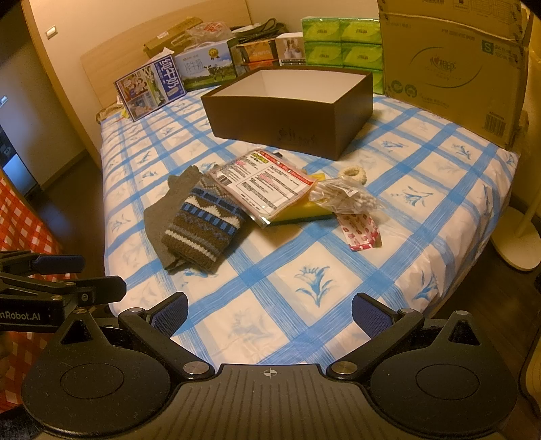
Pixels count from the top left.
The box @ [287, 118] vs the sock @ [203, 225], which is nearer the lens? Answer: The sock.
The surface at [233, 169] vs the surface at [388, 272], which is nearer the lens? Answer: The surface at [388, 272].
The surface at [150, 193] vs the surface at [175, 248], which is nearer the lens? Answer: The surface at [175, 248].
